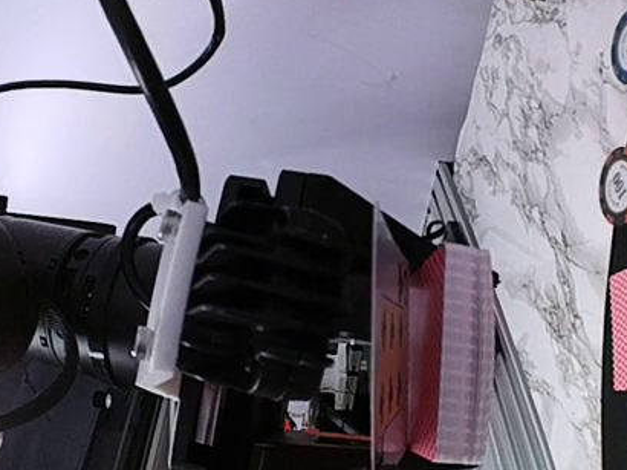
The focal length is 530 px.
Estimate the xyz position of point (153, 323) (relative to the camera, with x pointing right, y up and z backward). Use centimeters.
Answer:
(-3.3, -1.8, -10.5)

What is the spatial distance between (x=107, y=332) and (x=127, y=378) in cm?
1.9

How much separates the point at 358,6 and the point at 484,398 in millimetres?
529

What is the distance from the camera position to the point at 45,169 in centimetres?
71.7

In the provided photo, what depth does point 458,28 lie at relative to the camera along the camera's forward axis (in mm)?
569

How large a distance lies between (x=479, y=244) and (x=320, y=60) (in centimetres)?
29.2

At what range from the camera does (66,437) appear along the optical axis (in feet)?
13.842

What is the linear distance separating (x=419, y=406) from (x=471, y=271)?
0.045 m

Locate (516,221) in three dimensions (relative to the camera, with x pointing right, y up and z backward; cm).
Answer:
(16.4, 1.1, -40.6)

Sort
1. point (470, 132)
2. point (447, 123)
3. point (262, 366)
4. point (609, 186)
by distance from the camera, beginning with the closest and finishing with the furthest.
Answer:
point (262, 366)
point (609, 186)
point (470, 132)
point (447, 123)

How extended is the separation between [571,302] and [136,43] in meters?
0.301

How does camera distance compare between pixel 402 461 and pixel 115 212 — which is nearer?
pixel 402 461

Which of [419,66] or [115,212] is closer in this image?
[419,66]

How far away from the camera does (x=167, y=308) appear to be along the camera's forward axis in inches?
3.99

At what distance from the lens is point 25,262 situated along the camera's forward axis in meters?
0.155

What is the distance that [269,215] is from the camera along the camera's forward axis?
99 mm

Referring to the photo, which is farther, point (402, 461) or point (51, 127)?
point (51, 127)

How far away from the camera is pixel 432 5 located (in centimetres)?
55.6

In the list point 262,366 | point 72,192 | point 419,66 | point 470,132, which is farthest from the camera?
point 72,192

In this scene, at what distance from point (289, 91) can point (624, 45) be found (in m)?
0.467

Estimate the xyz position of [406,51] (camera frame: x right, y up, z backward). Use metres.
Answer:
(0.107, 0.217, -0.593)

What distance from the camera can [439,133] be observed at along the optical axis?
2.147ft

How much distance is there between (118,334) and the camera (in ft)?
0.556
